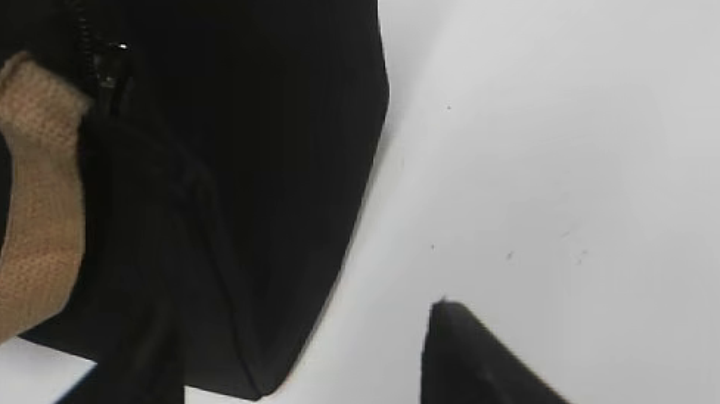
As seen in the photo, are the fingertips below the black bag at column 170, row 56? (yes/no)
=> yes
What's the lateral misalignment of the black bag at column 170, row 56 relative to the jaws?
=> 32 millimetres to the left
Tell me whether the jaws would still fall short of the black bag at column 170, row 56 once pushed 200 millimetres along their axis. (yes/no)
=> no
